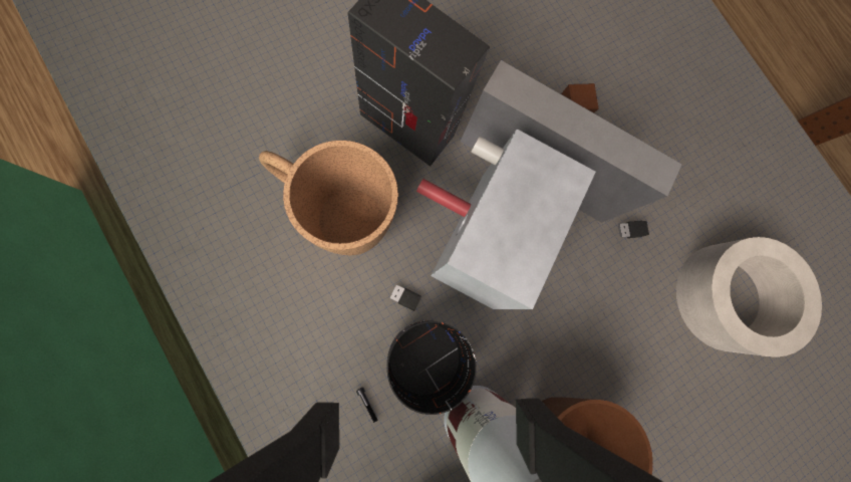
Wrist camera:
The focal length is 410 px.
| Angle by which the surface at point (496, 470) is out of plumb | 25 deg |
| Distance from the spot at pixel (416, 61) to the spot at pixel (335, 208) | 17.4 cm |
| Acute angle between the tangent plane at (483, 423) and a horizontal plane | 90 deg |
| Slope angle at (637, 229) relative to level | 0 deg |
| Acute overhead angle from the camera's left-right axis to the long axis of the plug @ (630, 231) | 6 deg |
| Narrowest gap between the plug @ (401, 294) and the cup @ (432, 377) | 1.1 cm |
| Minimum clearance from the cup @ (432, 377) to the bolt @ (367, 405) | 2.8 cm |
